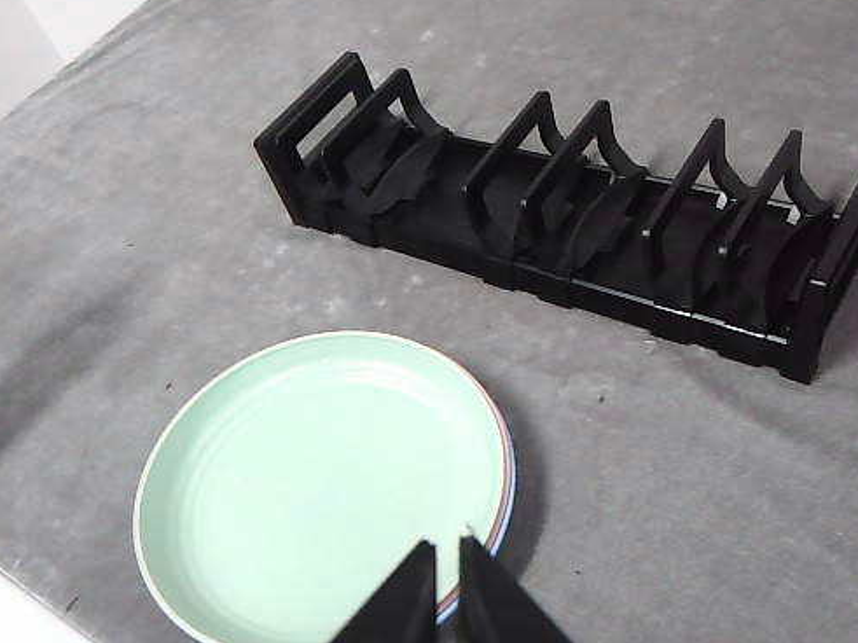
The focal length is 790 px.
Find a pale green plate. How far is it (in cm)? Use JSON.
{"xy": [334, 449], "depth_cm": 47.4}
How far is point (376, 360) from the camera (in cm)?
48.9
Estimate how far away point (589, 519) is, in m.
0.415
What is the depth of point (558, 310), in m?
0.509
